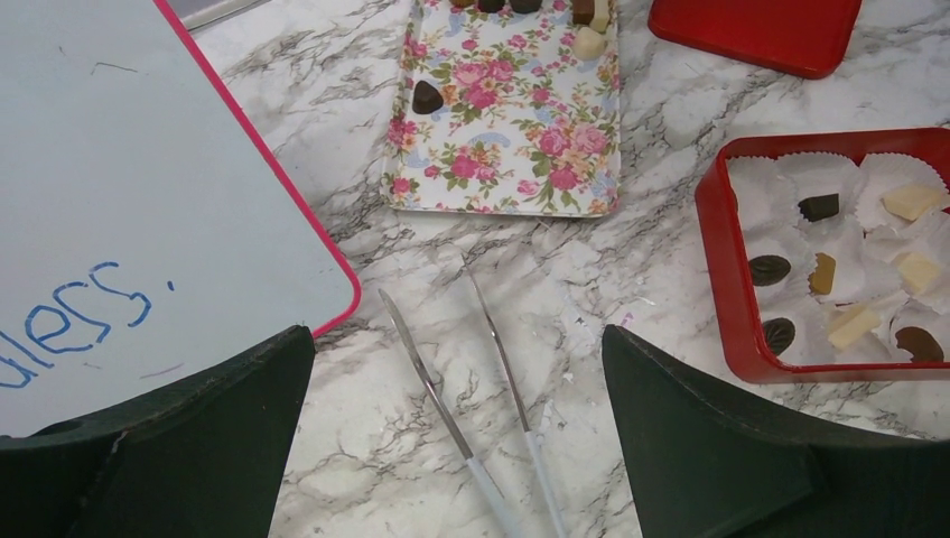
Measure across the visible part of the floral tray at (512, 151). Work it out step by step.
Physical span ~ 21.5 cm
Edges: (396, 101), (619, 110)
Span in the image = sqrt((619 - 396)**2 + (110 - 101)**2) = 223 px
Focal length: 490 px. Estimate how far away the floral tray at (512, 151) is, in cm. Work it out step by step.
Distance from the camera = focal length * physical span / span in the image = 490 * 21.5 / 223 = 47.2 cm
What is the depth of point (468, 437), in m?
0.373
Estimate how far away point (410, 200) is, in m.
0.444
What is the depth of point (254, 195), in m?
0.327
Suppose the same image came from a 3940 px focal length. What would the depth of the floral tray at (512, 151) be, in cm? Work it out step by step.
Distance from the camera = focal length * physical span / span in the image = 3940 * 21.5 / 223 = 379.9 cm
